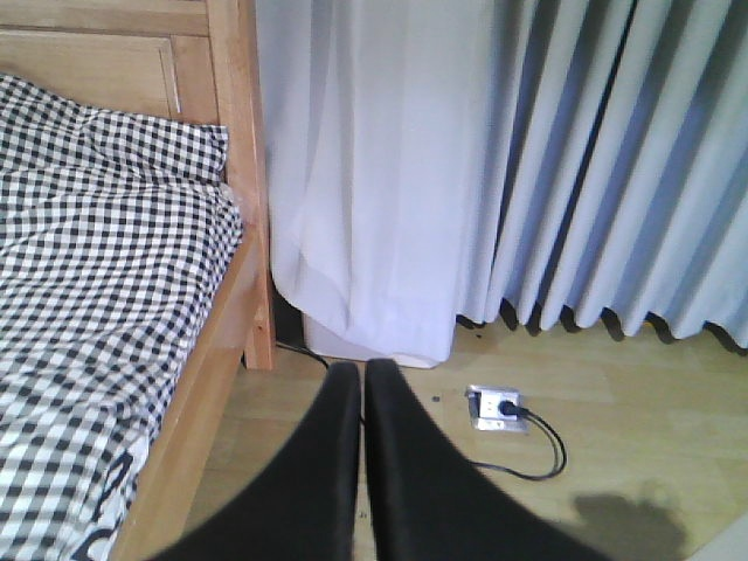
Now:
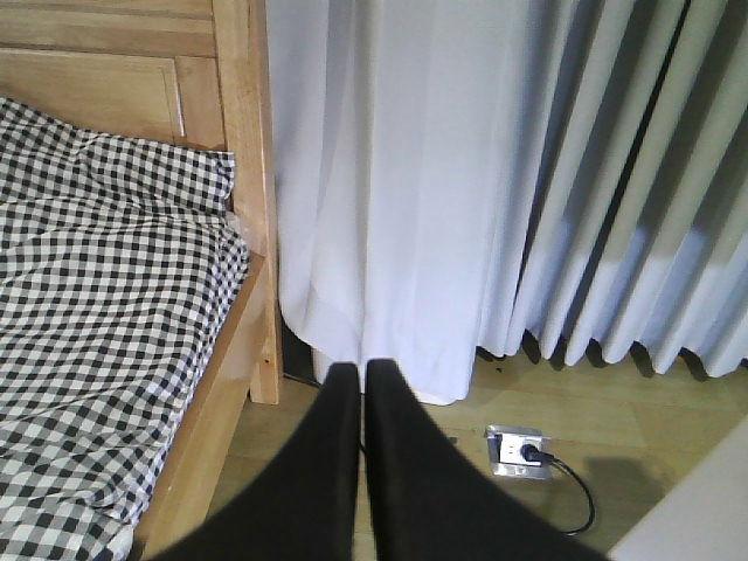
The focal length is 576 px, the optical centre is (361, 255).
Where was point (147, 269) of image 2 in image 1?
[150, 229]
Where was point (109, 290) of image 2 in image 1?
[116, 248]
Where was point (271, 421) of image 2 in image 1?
[265, 385]
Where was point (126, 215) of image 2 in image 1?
[129, 183]
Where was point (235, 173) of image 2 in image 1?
[228, 146]
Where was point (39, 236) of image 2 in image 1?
[49, 200]
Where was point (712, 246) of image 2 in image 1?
[672, 214]
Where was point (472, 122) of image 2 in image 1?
[447, 97]
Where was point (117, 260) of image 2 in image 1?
[122, 221]
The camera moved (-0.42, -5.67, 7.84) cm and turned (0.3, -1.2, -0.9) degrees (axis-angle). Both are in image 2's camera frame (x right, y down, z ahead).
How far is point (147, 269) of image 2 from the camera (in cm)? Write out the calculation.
Same point in image 1: (150, 229)
Lens distortion: small
Without the rotation = (150, 229) rotated by (-0.3, 1.2, 0.9) degrees = (164, 229)
Shift in y = 229 - 269 = -40 px
Pixels from centre = 229 - 255 = -26 px
Depth = (focal length · move down - pixels from centre · move ahead) / shift = (576 · (-5.67) - (-26) · 7.84) / (-40) = (-3265.92 - (-203.84)) / (-40) = -3062.08 / (-40) = 76.6 cm
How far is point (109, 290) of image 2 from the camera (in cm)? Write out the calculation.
Same point in image 1: (116, 248)
Lens distortion: small
Without the rotation = (116, 248) rotated by (-0.3, 1.2, 0.9) degrees = (130, 247)
Shift in y = 247 - 290 = -43 px
Pixels from centre = 247 - 255 = -8 px
Depth = (focal length · move down - pixels from centre · move ahead) / shift = (576 · (-5.67) - (-8) · 7.84) / (-43) = (-3265.92 - (-62.72)) / (-43) = -3203.2 / (-43) = 74.5 cm
